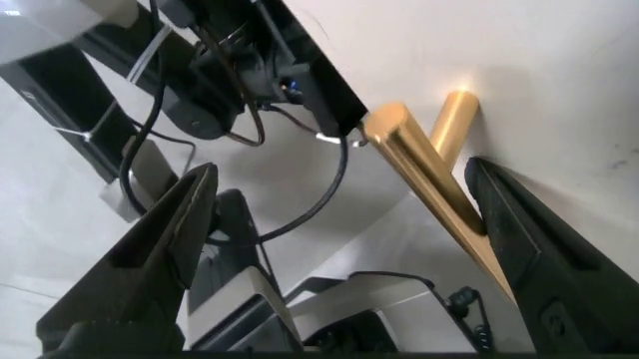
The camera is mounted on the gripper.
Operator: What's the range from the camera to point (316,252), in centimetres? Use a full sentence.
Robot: The range from the camera to point (316,252) is 115.7 cm.
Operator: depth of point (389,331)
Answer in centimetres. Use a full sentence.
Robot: The distance between the camera and point (389,331) comes out to 70.2 cm.
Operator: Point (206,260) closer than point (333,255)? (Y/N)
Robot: Y.
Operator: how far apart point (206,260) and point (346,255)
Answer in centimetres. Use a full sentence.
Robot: The segment joining point (206,260) and point (346,255) has a length of 61.0 cm.
